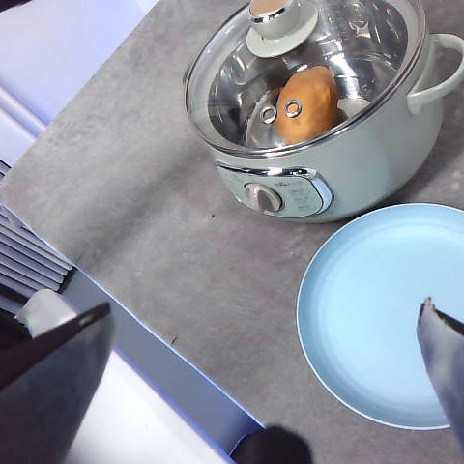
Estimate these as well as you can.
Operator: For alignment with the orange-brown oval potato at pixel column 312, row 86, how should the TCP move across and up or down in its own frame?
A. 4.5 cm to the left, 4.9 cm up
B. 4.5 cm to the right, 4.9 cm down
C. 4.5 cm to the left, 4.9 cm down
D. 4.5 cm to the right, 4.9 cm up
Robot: D. 4.5 cm to the right, 4.9 cm up
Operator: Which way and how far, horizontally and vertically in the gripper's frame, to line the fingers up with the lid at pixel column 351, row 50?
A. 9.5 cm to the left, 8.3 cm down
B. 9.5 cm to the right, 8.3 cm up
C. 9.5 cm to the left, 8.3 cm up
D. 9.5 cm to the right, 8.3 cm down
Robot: B. 9.5 cm to the right, 8.3 cm up
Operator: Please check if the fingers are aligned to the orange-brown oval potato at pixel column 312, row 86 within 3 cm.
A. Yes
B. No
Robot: B. No
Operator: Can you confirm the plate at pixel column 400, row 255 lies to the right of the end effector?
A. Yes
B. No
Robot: A. Yes
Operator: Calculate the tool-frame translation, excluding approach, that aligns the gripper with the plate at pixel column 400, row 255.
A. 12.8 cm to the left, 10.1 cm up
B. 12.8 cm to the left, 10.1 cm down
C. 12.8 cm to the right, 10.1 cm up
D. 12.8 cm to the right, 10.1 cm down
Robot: D. 12.8 cm to the right, 10.1 cm down
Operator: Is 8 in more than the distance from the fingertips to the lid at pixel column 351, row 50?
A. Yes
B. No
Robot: B. No
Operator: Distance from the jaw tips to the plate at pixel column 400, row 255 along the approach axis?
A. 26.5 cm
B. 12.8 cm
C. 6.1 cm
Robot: A. 26.5 cm
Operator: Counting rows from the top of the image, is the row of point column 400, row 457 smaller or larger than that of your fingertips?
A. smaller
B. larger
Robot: B. larger
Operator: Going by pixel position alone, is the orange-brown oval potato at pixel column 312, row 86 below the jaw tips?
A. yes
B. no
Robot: B. no
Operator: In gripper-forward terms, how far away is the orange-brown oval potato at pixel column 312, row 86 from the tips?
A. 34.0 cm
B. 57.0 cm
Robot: A. 34.0 cm
